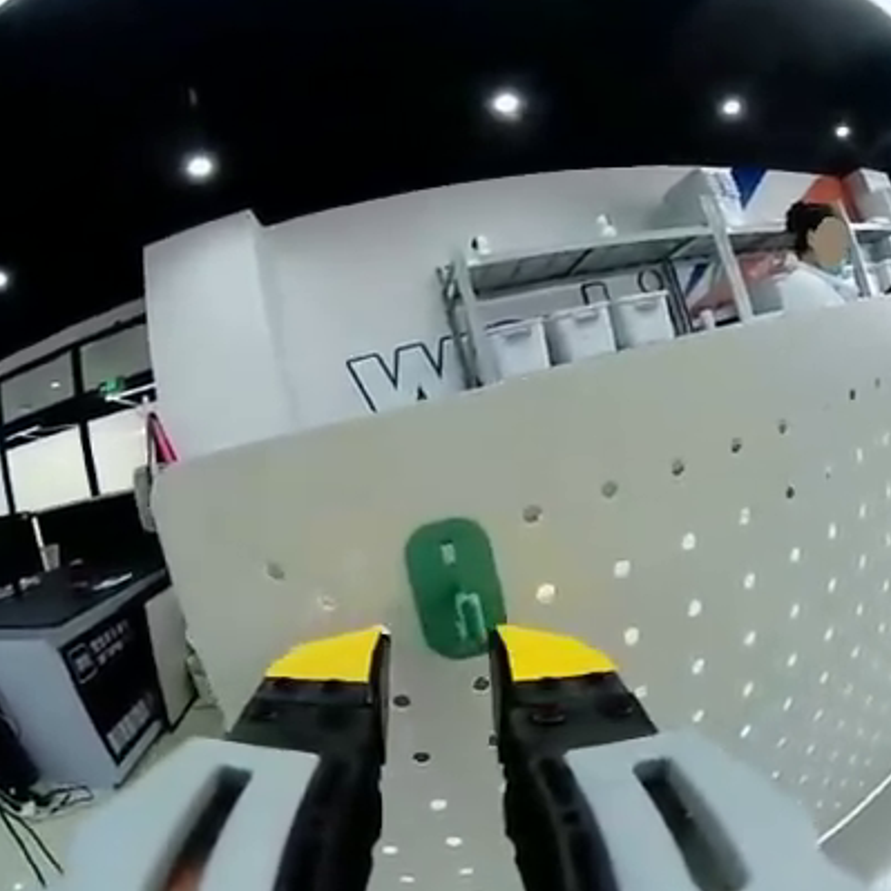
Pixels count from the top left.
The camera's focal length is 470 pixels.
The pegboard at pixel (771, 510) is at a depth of 13.7 cm.
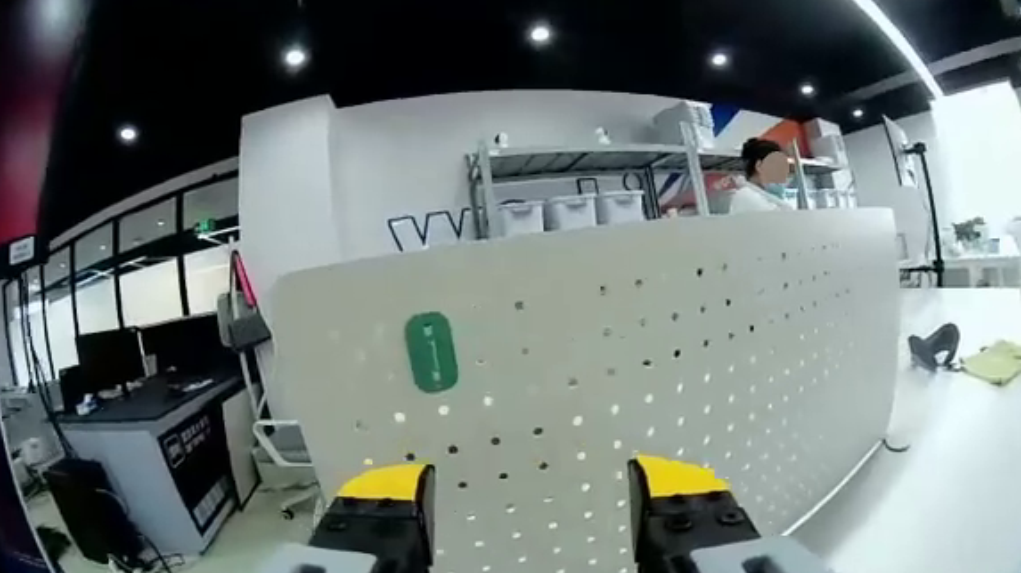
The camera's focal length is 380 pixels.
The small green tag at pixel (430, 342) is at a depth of 20.1 cm.
